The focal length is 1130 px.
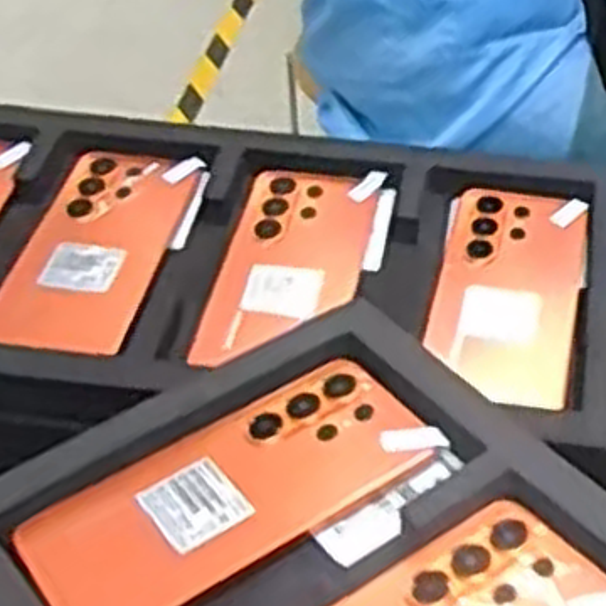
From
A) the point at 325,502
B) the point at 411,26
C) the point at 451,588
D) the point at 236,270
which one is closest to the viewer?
the point at 451,588

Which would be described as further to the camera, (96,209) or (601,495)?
(96,209)

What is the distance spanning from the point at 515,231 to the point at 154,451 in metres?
0.26

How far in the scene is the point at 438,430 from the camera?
1.653 feet

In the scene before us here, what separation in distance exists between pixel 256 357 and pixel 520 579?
0.17 meters

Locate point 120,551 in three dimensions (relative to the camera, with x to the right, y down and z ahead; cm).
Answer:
(-7.2, 10.0, 47.1)

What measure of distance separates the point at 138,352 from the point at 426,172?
213 millimetres

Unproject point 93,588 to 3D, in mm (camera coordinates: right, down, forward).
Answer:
(-80, 111, 459)

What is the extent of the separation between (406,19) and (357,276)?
0.48m

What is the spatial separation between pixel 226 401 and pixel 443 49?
61.1 centimetres

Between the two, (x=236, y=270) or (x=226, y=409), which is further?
(x=236, y=270)

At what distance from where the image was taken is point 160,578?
45.9 cm

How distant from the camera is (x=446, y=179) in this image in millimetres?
684

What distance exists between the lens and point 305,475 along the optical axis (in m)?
0.49

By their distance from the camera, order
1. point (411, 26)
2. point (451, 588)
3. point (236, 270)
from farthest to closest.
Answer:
point (411, 26) → point (236, 270) → point (451, 588)

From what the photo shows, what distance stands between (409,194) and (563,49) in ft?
1.44

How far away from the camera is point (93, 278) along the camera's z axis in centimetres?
65.4

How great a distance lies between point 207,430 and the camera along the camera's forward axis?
1.696ft

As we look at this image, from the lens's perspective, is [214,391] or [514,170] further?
[514,170]

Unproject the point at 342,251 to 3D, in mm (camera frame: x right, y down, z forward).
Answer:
(24, -30, 661)

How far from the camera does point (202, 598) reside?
1.479 feet

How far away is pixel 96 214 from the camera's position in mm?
687

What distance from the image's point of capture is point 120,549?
472 mm
